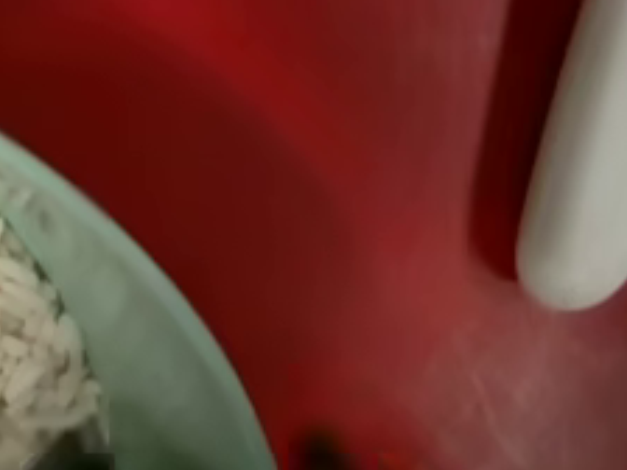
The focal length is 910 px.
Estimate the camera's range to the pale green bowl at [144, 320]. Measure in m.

Around 0.094 m.

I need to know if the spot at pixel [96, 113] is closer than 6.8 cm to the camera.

No.

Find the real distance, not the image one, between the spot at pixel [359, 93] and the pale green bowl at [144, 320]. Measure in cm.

Around 4.6 cm.

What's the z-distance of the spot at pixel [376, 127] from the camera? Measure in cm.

Around 12.5 cm.

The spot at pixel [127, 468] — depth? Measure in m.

Around 0.102 m.

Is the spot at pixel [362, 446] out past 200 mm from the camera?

No.

